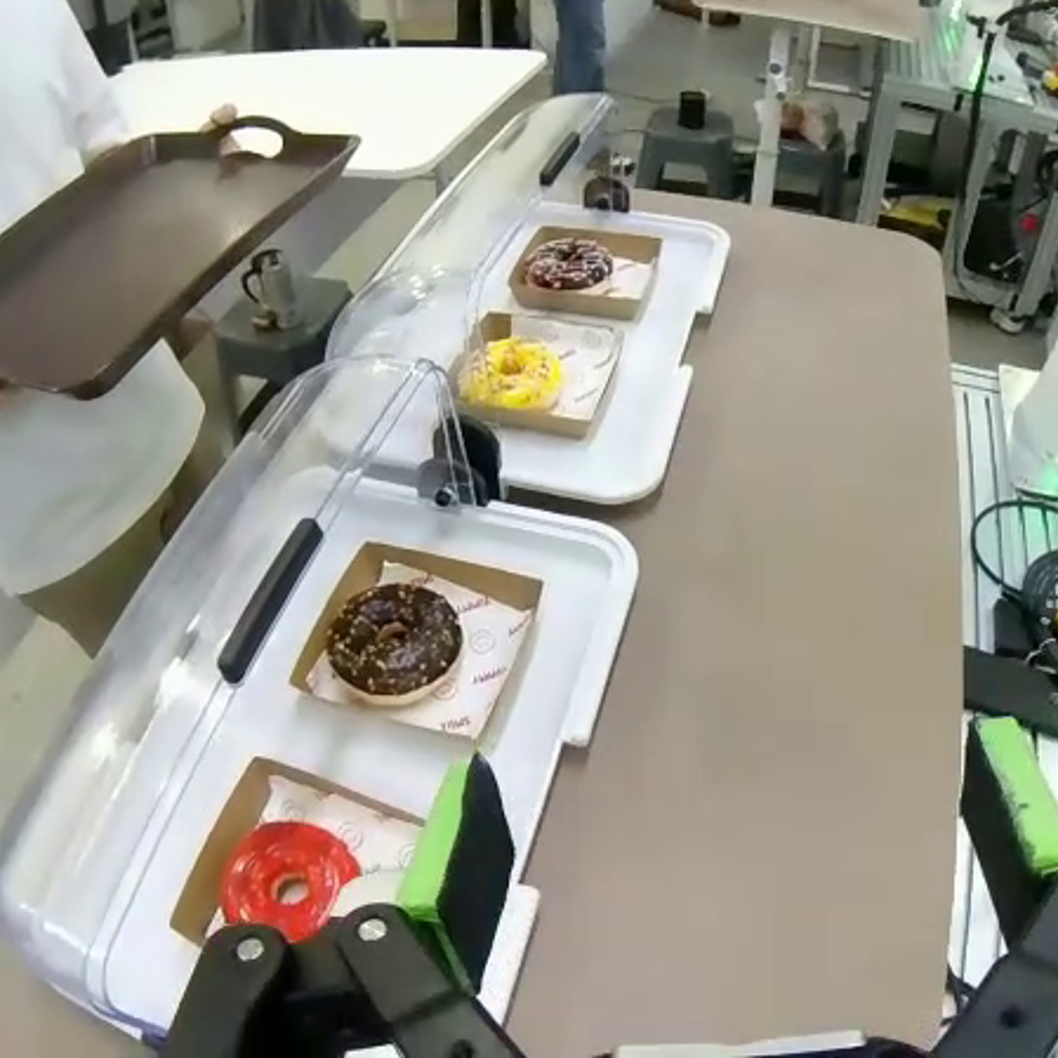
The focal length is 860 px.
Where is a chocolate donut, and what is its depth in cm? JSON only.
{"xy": [569, 262], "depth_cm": 85.7}
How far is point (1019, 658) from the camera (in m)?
0.768
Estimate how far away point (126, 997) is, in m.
0.381
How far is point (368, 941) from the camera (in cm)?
8.9
